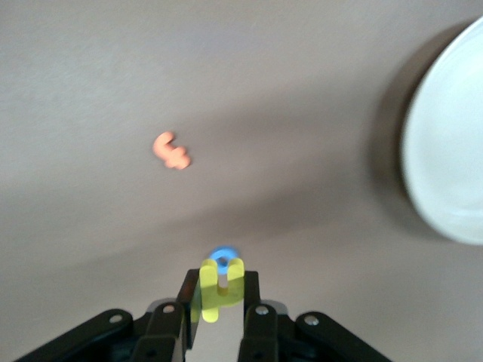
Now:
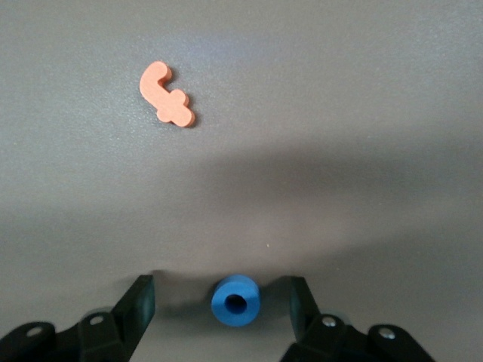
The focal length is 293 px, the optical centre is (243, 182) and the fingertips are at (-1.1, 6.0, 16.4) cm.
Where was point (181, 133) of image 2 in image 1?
[181, 171]
